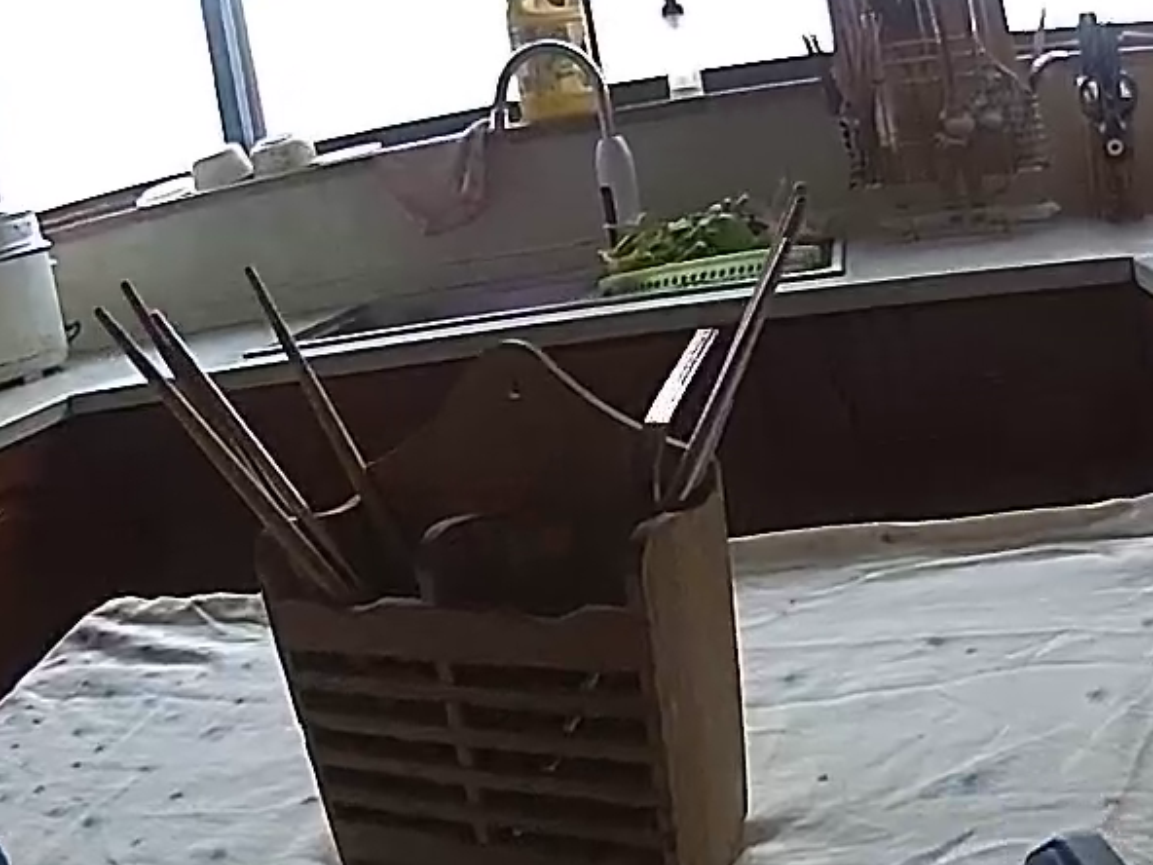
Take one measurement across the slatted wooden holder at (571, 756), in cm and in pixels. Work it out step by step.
Actual size ~ 15.3 cm
Opposite edges: (314, 766), (738, 703)
Size in pixels = sqrt((738 - 314)**2 + (766 - 703)**2) = 429 px
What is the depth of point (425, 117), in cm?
216.7
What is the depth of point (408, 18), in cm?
213.7
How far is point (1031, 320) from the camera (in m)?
1.271
